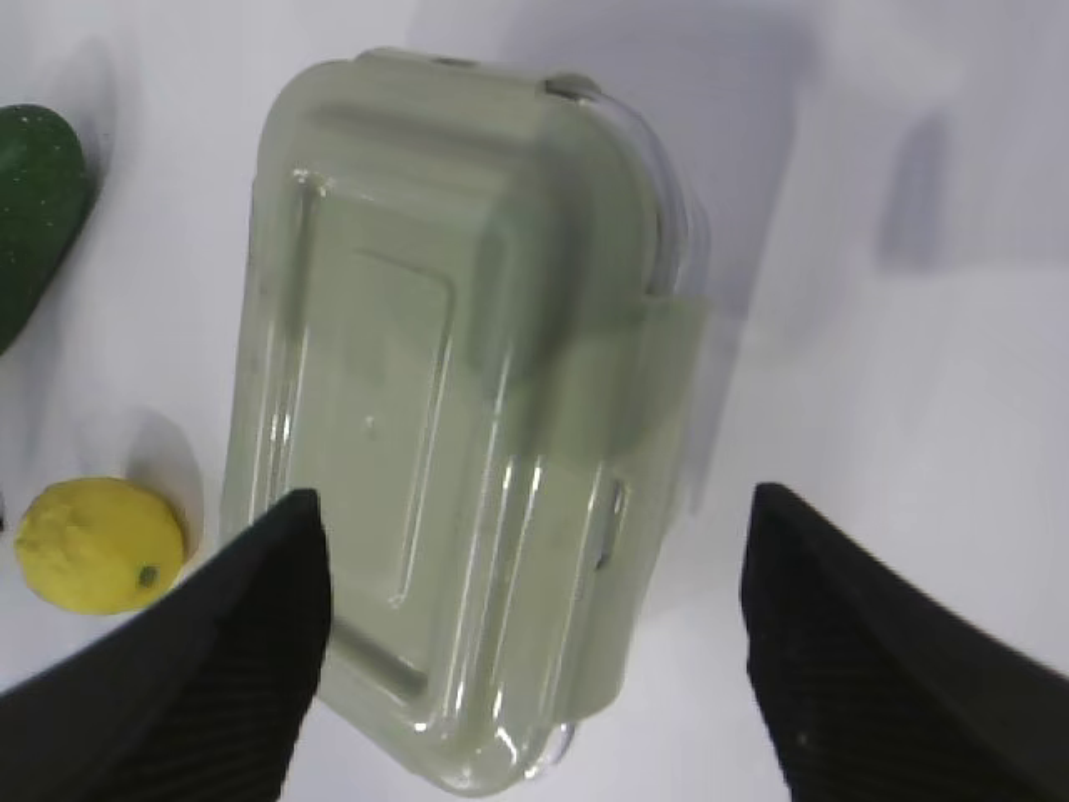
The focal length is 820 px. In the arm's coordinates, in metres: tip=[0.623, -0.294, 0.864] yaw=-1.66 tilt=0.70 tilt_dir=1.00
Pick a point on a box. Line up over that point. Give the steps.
Box: at (451, 418)
Spot straight below the gripper: (616, 501)
Offset right in the picture ~ -0.030 m
Offset up in the picture ~ 0.012 m
Picture right, in the arm's axes = (cos(yaw), sin(yaw)) = (cos(-1.66), sin(-1.66)) = (-0.089, -0.996)
Picture up, in the arm's axes = (-sin(yaw), cos(yaw)) = (0.996, -0.089)
Move = offset right * picture right + offset up * picture up = -0.030 * (-0.089, -0.996) + 0.012 * (0.996, -0.089) = (0.015, 0.029) m
Target = tip + move = (0.623, -0.294) + (0.015, 0.029) = (0.638, -0.265) m
Length of the move = sqrt(0.015**2 + 0.029**2) = 0.033 m
Lined up before the move (within 0.02 m)? 0.033 >= 0.02, so no
